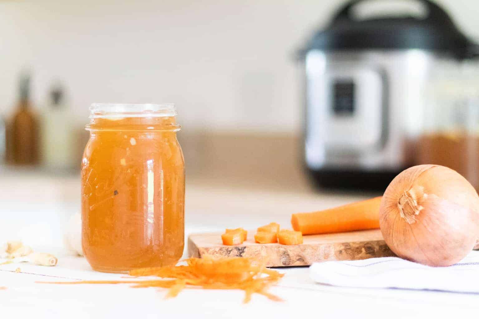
Operator: Less than 0.99 m from the camera: is that where the shredded carrot pile is? True or false?
Robot: true
Operator: Which of pixel 308,135 and the blurred bottle at 23,129 is the camera farther from?
Robot: the blurred bottle at 23,129
Operator: i need the depth for pixel 58,47
Robot: 2.04 m
Operator: Tell me the distance from the viewpoint to the whole carrot.
Robot: 0.85 m
Operator: Estimate how far the glass jar at 133,188 lies from the whole carrot at 339,218 in the physical scene.
Robot: 0.21 m
Operator: Is the stainless steel pot body located more distant from the camera compared to the wooden cutting board at 295,252? True or false?
Robot: true
Operator: Hey, which is nearer the camera, the glass jar at 133,188 or pixel 333,157?
Robot: the glass jar at 133,188
